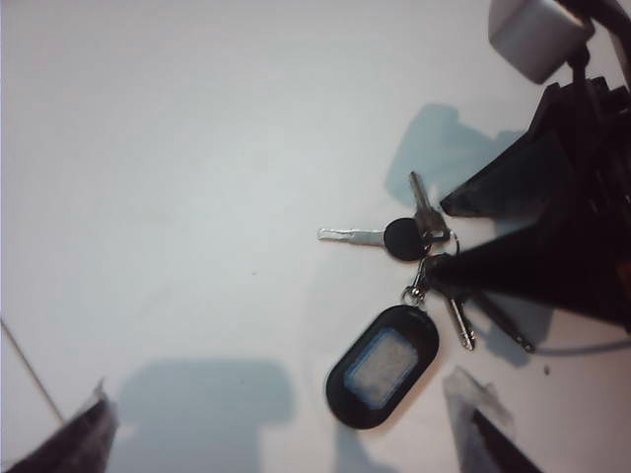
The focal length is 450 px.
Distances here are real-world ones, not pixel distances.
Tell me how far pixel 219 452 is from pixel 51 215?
0.172 metres

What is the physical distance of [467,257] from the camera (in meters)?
0.215

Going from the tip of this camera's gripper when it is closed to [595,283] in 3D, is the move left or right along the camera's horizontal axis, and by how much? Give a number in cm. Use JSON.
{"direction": "right", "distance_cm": 10.9}

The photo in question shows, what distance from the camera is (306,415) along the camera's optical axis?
0.751ft

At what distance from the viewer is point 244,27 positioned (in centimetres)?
32.4

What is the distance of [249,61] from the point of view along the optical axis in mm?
312

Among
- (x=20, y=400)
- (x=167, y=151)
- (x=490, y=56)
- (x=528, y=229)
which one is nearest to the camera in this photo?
(x=528, y=229)

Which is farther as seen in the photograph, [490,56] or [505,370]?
[490,56]

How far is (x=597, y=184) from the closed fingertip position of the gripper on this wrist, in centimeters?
13.4

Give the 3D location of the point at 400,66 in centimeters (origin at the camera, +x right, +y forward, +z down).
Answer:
(5.3, 30.9, -11.8)

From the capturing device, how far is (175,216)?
270mm

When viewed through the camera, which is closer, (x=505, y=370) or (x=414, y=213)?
(x=505, y=370)

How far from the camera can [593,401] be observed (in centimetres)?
22.9

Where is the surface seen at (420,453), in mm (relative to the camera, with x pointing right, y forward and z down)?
(48, 222, 107)

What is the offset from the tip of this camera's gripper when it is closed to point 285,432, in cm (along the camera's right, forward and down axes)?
(-1.0, 13.2, 6.0)

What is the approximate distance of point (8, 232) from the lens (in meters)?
0.269

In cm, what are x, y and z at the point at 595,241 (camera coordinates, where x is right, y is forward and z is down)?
(9.6, 15.9, 0.1)

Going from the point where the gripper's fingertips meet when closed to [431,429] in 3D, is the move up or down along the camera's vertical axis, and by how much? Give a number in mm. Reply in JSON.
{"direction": "down", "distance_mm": 58}

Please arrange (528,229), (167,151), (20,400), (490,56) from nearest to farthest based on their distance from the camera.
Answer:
(528,229) → (20,400) → (167,151) → (490,56)

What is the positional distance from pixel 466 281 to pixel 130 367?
0.591 feet

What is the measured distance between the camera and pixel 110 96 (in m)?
0.303

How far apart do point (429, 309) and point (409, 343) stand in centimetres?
2.8

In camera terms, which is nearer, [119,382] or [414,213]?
[119,382]

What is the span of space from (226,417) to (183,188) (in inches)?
5.36

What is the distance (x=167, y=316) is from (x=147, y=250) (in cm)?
4.2

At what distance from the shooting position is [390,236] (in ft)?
0.846

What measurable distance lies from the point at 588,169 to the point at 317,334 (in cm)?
15.0
